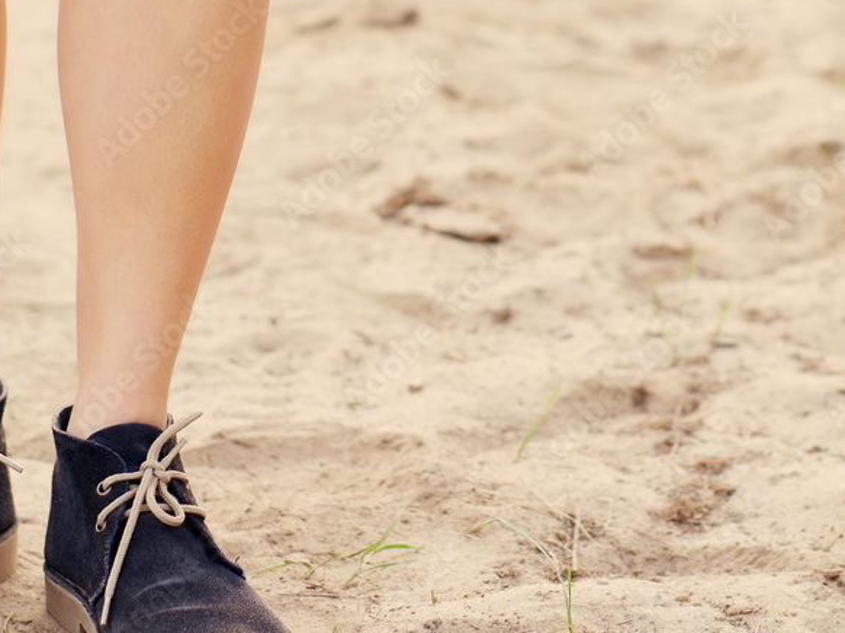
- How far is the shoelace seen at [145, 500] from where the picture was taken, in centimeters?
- Around 89.0 cm
